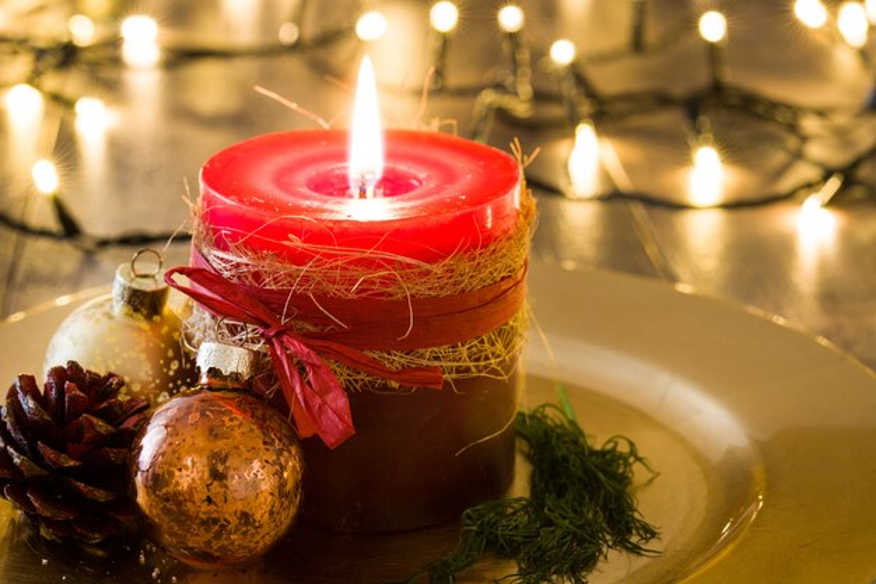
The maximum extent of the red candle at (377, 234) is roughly 8.5 centimetres.
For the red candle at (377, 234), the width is 5.7 centimetres.
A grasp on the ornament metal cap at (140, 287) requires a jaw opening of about 1.2 centimetres.
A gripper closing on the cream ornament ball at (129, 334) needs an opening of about 2.9 centimetres.
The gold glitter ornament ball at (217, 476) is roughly 3.5 centimetres across.
